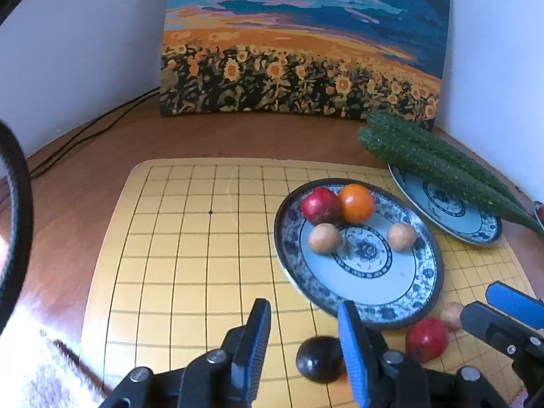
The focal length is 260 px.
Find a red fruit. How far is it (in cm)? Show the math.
Position in the image: (320, 205)
Opposite edges: (300, 205), (341, 205)
Apparent size = 341 - 300 = 41 px
Real size ~ 3.0 cm
Depth = focal length * real size / apparent size = 260 * 3.0 / 41 = 19.0 cm
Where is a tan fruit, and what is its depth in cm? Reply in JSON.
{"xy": [452, 314], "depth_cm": 15.8}
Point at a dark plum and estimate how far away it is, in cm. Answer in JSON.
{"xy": [319, 359], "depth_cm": 12.2}
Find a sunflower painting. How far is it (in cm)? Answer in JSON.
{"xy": [305, 35], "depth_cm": 27.2}
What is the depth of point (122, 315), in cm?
12.7
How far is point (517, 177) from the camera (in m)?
0.399
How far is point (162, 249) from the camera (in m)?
0.163
